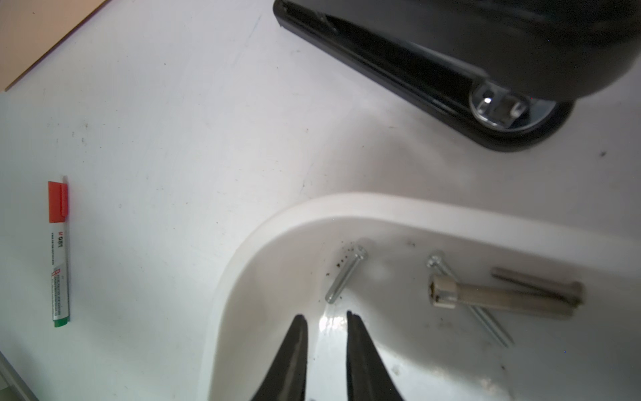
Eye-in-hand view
Relative to the camera, the spot at (222,231) sits at a depth of 15.6 cm.
Measured from the camera, the closer of the spot at (123,109) and the thick bolt at (499,299) is the thick bolt at (499,299).
The image puts the spot at (490,344) at a depth of 9.6 cm.
Between the spot at (77,320) and the spot at (531,302), the nearer to the camera turns out to be the spot at (531,302).
Between the spot at (207,17) and the spot at (104,253), the object deeper in the scene is the spot at (104,253).
